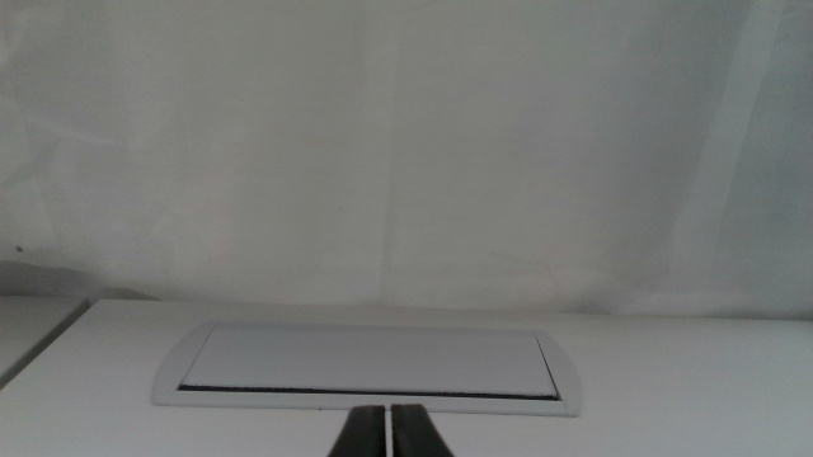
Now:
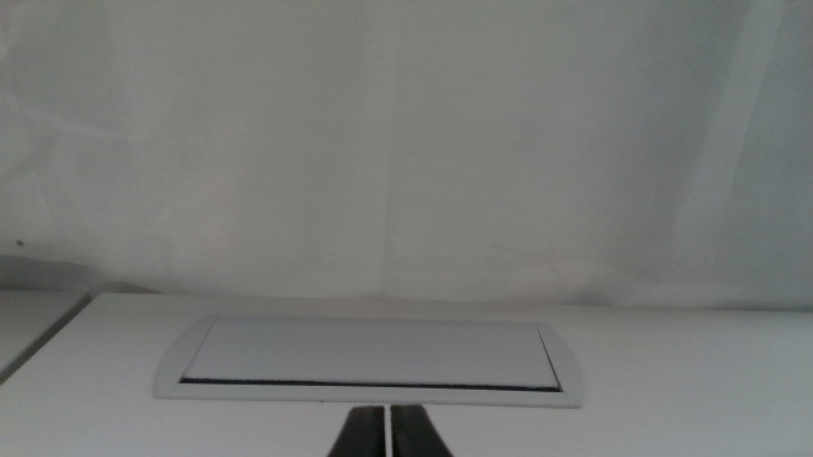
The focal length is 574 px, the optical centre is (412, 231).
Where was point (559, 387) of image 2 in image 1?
[558, 396]
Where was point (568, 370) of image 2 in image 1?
[566, 378]
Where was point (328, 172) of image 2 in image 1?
[328, 179]
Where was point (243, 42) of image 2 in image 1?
[244, 50]
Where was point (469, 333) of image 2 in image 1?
[467, 340]
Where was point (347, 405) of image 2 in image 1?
[346, 409]
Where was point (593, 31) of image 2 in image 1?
[592, 41]
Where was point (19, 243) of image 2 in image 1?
[18, 248]
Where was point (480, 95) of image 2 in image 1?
[480, 104]
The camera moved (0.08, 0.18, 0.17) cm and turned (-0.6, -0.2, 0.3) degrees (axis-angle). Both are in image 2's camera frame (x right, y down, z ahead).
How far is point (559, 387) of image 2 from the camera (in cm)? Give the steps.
Match in image 1: (558, 396)
Lens distortion: small
Without the rotation = (558, 396) rotated by (0.6, 0.2, -0.3) degrees = (561, 389)
Disparity in x = 561 - 559 = 2 px, too small to triangulate
Depth by eye: about 46.5 cm
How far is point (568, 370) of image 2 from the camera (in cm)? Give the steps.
Match in image 1: (566, 378)
Lens distortion: small
Without the rotation = (566, 378) rotated by (0.6, 0.2, -0.3) degrees = (568, 371)
Disparity in y = 371 - 370 = 1 px, too small to triangulate
Depth by eye: about 48.3 cm
